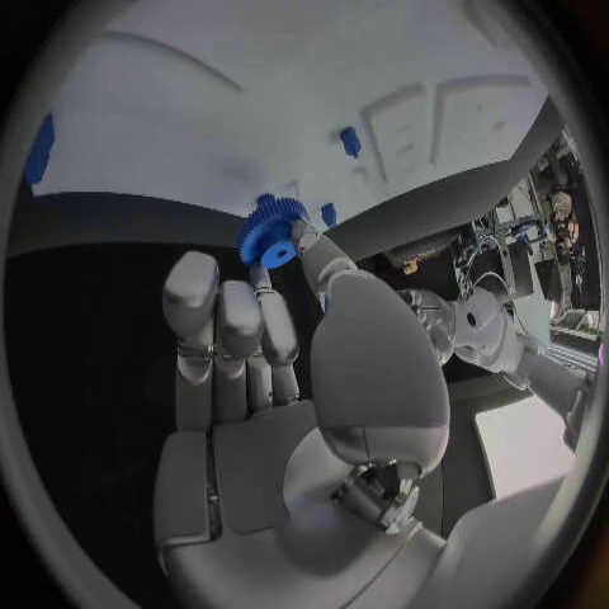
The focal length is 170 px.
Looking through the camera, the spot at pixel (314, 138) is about 11.3 centimetres away.
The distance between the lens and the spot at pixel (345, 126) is 10.4 centimetres.
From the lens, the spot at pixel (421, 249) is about 113.7 centimetres away.
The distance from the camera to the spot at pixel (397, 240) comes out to 50.2 centimetres.
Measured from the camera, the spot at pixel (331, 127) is 10.5 centimetres away.
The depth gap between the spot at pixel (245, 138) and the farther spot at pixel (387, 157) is 3.5 centimetres.
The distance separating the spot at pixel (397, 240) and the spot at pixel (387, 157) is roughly 44.3 centimetres.
